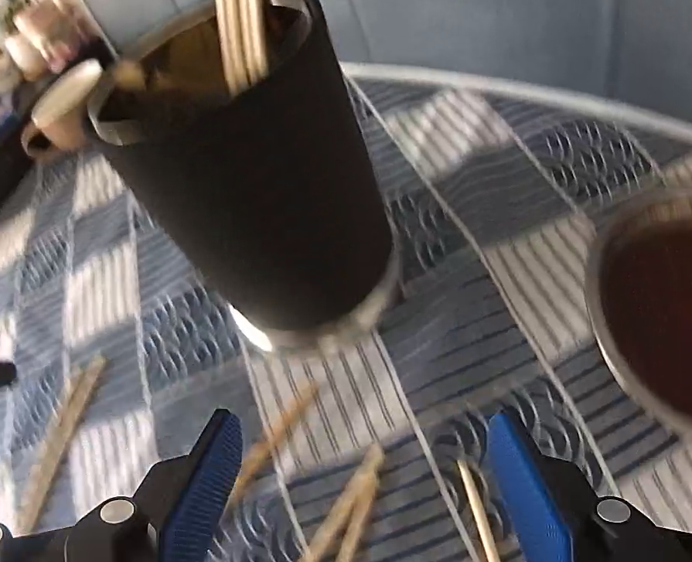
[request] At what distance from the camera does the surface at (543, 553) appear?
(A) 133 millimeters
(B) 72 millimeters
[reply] B
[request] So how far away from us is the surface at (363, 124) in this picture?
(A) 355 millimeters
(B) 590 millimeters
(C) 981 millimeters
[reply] A
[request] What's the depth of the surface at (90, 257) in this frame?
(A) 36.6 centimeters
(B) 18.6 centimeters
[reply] A
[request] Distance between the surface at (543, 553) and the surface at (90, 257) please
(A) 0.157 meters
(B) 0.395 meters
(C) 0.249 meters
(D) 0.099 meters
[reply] B
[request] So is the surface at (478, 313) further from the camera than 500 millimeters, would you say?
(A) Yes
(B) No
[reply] B
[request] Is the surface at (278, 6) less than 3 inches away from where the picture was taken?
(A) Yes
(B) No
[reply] B
